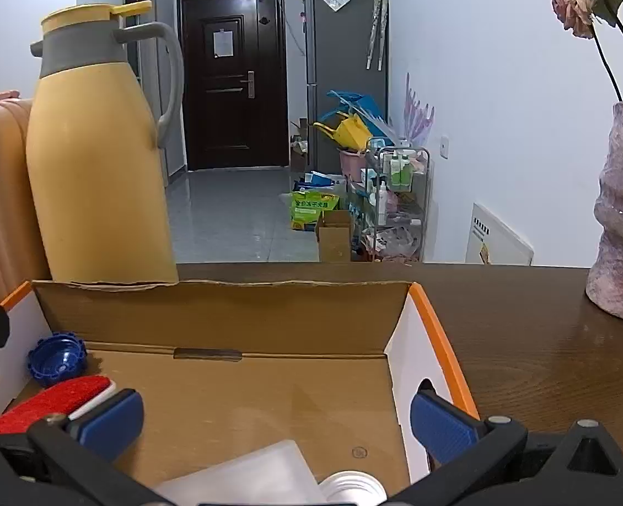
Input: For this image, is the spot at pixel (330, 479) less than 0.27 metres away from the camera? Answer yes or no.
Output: Yes
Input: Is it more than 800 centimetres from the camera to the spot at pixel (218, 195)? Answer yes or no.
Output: No
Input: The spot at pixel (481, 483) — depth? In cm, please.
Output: 6.4 centimetres from the camera.
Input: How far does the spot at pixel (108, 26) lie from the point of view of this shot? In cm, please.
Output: Looks like 30.8 centimetres.
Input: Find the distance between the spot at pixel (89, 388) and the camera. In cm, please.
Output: 22.9 centimetres.
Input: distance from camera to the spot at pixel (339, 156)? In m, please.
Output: Estimated at 2.809 metres.
